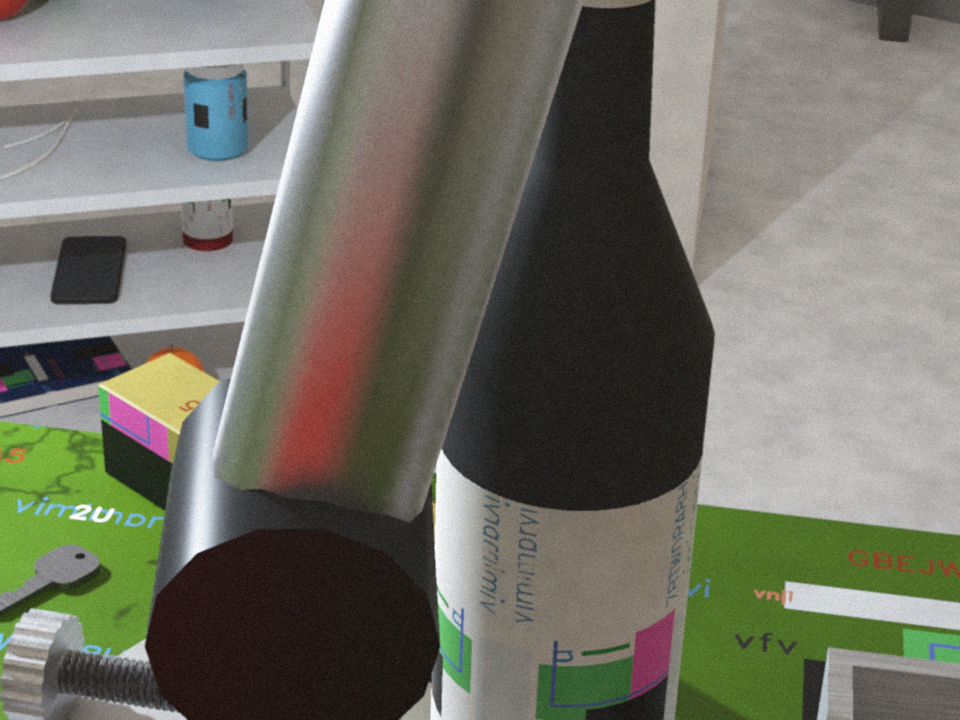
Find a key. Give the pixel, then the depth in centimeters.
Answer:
(54,575), 73.5 centimeters

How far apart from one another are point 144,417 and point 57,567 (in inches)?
2.68

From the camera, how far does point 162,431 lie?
2.488 ft

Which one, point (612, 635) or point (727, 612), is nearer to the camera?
point (612, 635)

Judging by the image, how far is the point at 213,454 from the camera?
422mm

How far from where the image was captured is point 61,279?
201.8 cm

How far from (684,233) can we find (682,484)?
1829mm

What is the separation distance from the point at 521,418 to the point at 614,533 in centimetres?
4.4

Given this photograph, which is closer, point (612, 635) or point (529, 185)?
point (529, 185)

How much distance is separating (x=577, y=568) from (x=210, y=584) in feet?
0.53

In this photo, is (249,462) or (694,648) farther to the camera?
(694,648)

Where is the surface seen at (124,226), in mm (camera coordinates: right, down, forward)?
(-393, -147, 2146)

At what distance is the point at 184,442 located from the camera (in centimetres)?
44.3

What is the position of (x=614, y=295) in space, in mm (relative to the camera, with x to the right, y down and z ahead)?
(35, -17, 504)

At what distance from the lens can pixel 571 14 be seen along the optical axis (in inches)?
14.23

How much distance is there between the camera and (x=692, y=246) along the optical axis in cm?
235.5

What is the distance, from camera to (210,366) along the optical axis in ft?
7.11

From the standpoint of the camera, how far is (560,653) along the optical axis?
0.55m
